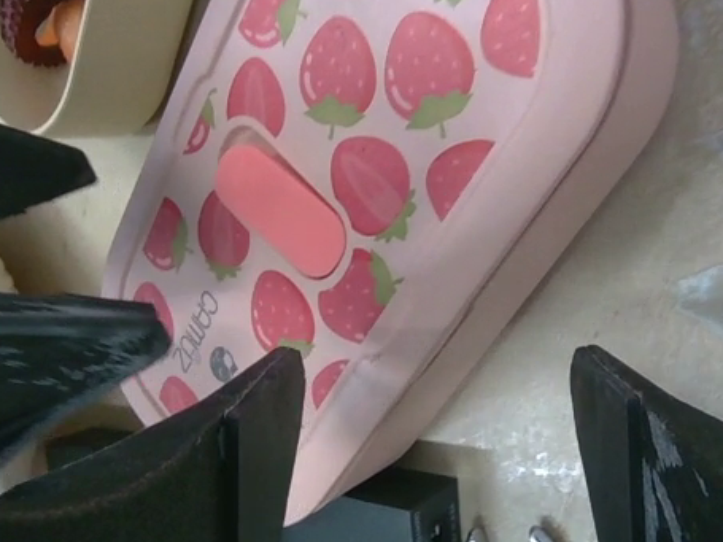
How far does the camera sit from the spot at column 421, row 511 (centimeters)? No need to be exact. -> ~20cm
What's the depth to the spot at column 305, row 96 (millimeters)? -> ~167mm
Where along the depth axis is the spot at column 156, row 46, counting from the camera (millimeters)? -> ~258mm
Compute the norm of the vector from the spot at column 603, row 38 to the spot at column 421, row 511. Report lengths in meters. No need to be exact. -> ~0.14m
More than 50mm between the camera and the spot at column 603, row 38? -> Yes
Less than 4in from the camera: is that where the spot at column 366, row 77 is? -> No
